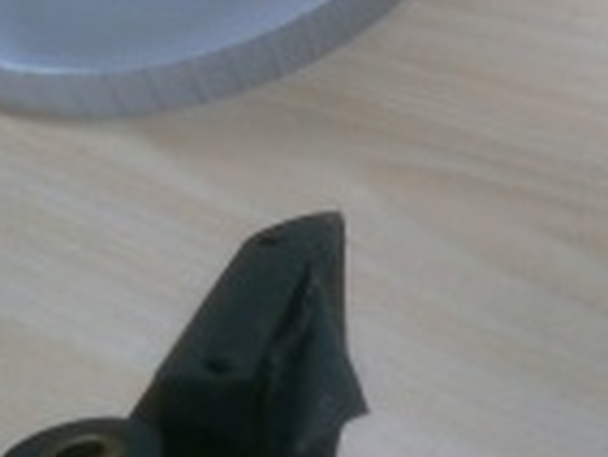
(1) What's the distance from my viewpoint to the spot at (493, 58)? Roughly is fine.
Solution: 0.22 m
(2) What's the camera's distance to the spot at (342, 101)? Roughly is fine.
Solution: 0.23 m
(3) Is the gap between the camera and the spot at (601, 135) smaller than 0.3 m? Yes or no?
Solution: yes
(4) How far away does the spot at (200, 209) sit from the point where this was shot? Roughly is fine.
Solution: 0.22 m
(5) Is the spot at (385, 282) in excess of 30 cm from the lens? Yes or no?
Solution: no
